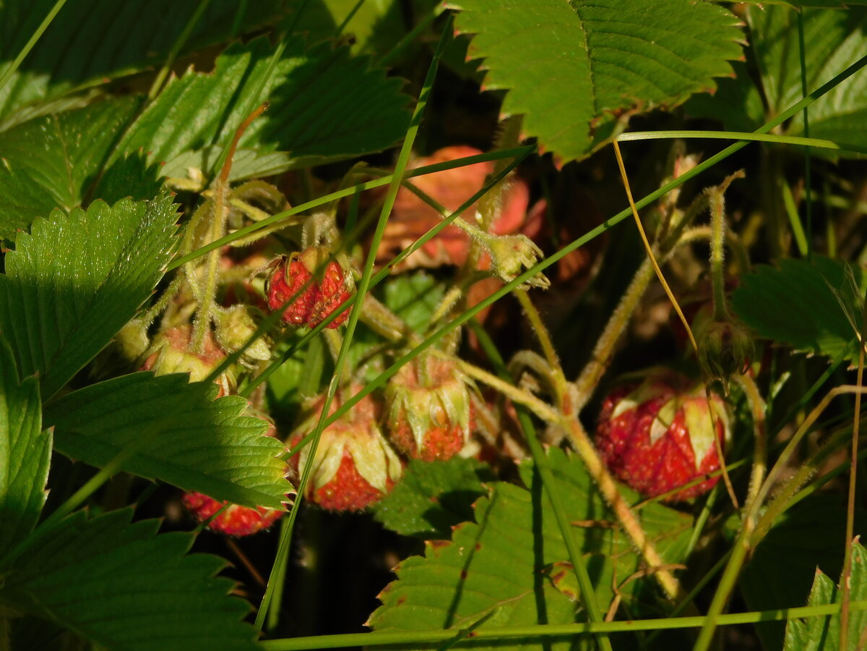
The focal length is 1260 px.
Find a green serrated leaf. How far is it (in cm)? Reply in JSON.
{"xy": [523, 560], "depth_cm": 15.2}
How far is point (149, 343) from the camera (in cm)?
14.8
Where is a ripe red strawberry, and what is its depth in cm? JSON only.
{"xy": [663, 435], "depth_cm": 15.8}
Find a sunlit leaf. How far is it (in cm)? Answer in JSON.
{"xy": [173, 437], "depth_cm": 13.0}
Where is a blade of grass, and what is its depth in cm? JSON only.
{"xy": [355, 309], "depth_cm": 13.4}
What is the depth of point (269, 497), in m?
0.128
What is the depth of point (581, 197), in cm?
20.5
